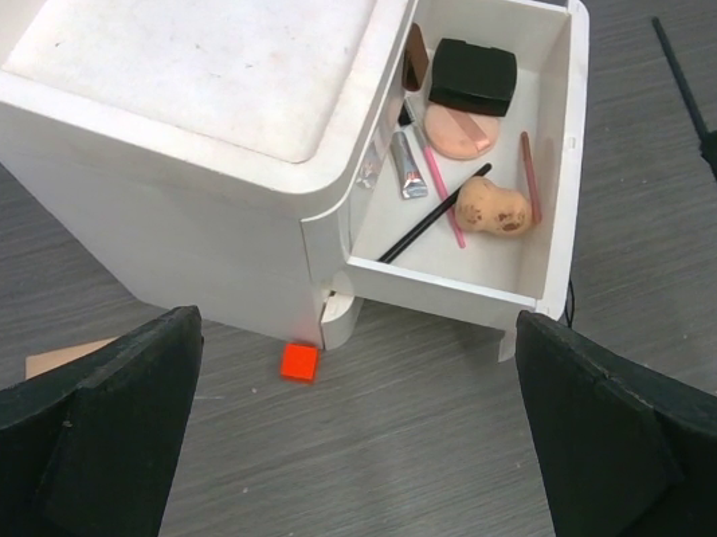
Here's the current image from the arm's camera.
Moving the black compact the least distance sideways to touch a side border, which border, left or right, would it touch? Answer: right
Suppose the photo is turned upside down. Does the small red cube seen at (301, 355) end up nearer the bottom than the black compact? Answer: no
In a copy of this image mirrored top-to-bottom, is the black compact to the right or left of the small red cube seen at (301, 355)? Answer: right
